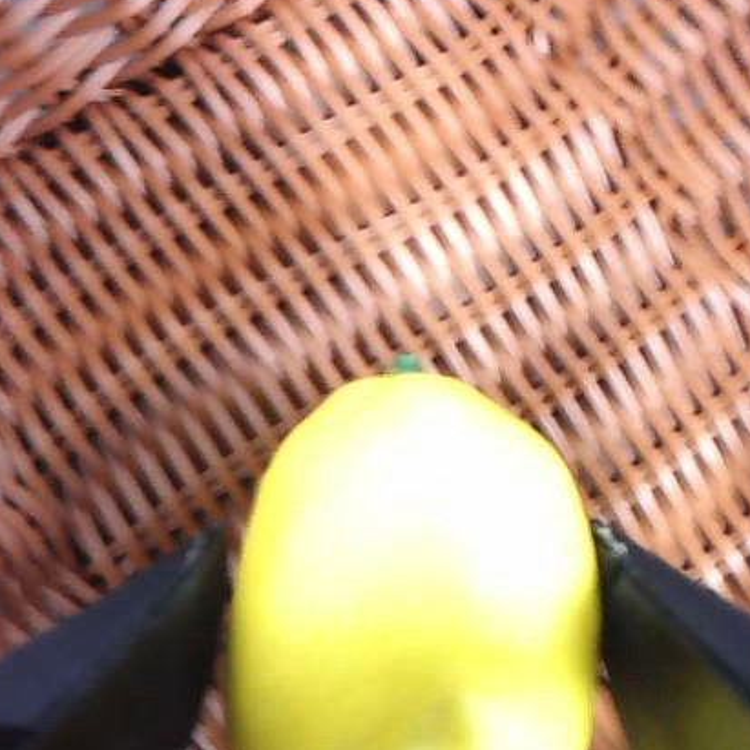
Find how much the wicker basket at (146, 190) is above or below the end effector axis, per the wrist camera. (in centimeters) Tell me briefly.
Moving 5.0 centimeters up aligns it.
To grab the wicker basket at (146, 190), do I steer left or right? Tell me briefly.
Left, that's it.
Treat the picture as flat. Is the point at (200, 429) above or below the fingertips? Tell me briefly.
In the picture, the point at (200, 429) is above the fingertips.
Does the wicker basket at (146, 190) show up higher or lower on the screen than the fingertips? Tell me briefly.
In the camera image, the wicker basket at (146, 190) appears higher than the fingertips.
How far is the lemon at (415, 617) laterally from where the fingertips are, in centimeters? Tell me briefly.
About 0.1 centimeters right.
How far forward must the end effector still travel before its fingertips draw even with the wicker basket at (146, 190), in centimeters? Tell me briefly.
5.2 centimeters ahead.
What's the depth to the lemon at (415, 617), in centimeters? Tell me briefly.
Roughly 9.9 centimeters.
